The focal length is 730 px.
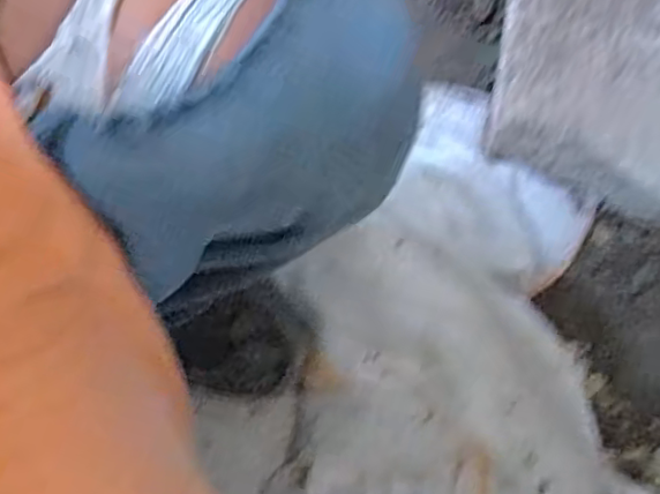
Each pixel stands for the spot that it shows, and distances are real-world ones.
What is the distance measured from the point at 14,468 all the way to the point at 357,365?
1.223 ft

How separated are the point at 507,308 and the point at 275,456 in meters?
0.22

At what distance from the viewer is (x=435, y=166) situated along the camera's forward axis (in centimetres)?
59.6

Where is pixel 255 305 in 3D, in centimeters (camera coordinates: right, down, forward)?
(-5.9, 4.6, 57.5)

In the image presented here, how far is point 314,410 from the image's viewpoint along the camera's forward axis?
0.58 meters

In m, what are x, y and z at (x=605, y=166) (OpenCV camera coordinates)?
(0.220, -0.064, 0.576)

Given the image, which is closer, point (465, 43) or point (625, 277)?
point (625, 277)

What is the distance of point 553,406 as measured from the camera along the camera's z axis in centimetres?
55.3

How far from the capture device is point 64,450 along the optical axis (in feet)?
0.75

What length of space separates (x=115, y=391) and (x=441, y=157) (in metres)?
0.42

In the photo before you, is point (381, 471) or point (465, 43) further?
point (465, 43)

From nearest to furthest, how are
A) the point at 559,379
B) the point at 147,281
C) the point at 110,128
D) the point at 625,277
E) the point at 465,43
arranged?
the point at 110,128
the point at 147,281
the point at 559,379
the point at 625,277
the point at 465,43

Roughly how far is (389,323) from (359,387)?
2.20 inches

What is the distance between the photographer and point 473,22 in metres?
0.70

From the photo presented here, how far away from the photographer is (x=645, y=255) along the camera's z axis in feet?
2.04

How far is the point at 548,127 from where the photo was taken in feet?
1.91

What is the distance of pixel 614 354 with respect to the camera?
619 millimetres

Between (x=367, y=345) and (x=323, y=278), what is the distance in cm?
6.3

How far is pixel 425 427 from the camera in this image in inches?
22.54

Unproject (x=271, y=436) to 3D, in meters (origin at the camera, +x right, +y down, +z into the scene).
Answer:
(-0.046, 0.150, 0.581)

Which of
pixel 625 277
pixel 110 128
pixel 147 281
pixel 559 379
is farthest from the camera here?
pixel 625 277

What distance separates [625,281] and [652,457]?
14.5cm
